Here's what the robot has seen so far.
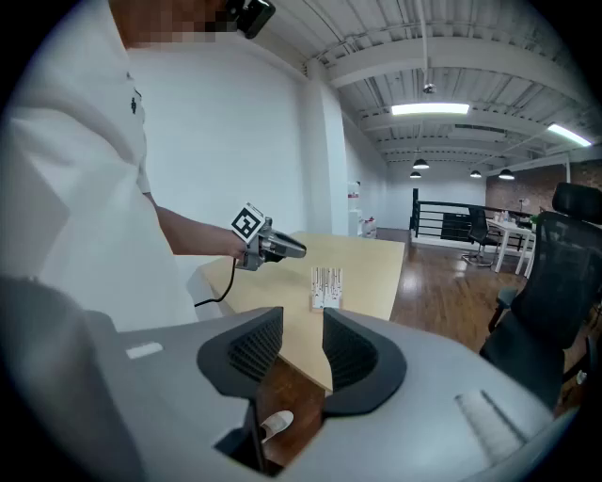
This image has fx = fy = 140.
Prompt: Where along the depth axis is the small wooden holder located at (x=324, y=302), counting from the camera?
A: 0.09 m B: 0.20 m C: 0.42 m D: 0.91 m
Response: C

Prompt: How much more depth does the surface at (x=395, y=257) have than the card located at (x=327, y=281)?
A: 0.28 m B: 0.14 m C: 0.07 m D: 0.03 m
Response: A

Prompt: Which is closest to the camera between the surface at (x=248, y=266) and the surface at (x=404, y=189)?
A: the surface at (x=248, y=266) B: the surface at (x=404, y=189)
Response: A

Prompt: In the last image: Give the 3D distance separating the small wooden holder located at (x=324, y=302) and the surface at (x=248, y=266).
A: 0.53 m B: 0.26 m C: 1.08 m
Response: B

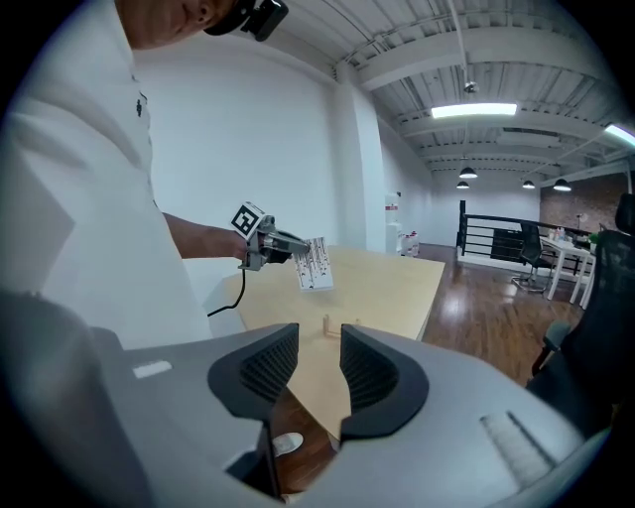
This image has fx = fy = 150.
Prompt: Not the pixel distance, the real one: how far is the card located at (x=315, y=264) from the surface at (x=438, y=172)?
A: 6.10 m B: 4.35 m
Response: A

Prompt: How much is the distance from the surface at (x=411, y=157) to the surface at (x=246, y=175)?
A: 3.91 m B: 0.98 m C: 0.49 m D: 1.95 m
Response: A

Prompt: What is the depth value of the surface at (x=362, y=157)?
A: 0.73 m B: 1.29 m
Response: B

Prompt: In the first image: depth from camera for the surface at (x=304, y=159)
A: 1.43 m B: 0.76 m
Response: A

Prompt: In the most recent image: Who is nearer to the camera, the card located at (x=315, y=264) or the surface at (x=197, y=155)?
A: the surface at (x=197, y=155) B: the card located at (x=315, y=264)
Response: B

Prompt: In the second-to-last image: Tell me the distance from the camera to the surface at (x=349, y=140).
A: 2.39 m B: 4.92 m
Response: A

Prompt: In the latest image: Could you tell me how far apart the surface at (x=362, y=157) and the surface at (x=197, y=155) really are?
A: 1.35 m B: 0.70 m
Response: A

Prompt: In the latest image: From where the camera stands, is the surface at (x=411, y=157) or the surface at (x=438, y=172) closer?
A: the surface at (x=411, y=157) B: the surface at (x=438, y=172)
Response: A

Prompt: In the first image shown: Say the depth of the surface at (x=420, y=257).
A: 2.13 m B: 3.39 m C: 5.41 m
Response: A

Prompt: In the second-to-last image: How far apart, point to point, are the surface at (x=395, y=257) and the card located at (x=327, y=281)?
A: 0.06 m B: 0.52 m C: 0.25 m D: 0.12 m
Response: B

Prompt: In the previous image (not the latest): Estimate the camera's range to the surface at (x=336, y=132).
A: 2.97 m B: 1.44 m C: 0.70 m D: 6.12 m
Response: B

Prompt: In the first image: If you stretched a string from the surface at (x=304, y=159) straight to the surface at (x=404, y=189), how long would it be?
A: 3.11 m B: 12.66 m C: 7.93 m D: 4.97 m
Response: D

